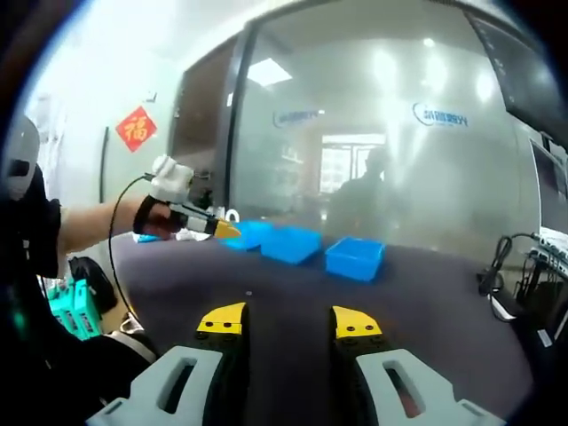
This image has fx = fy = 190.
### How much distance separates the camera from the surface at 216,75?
About 109.2 centimetres

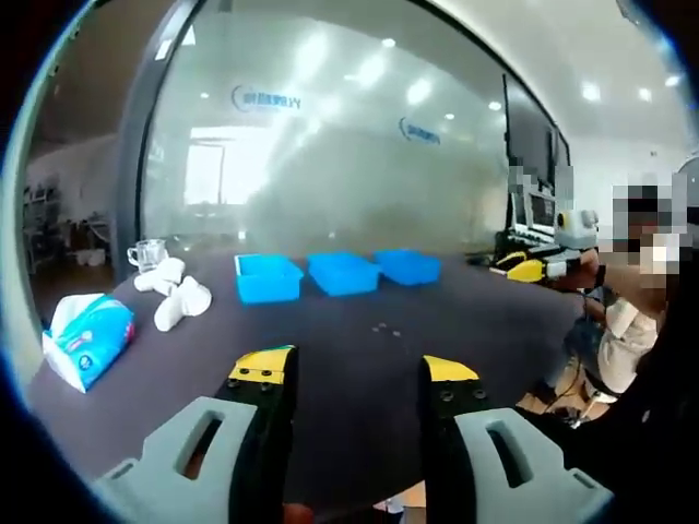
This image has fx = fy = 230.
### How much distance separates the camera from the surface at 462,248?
About 116.1 centimetres

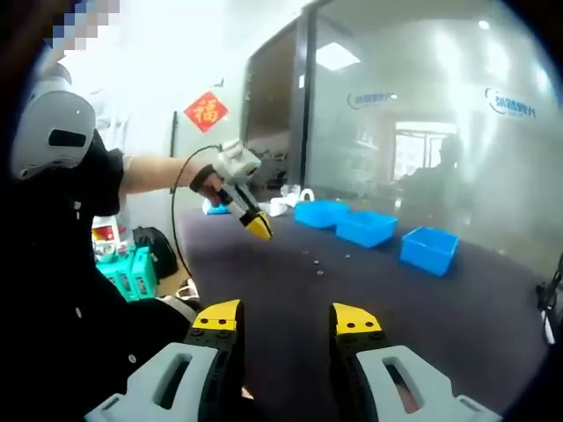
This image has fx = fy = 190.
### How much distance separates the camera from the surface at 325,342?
About 16.1 centimetres

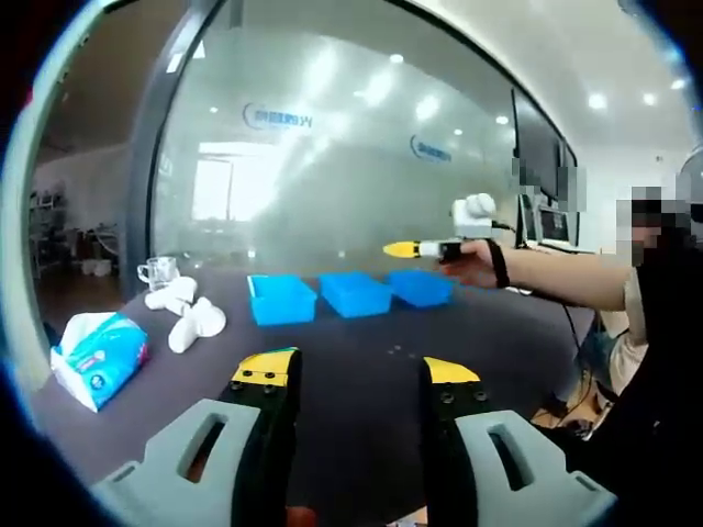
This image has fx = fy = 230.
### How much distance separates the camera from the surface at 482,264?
About 33.0 centimetres

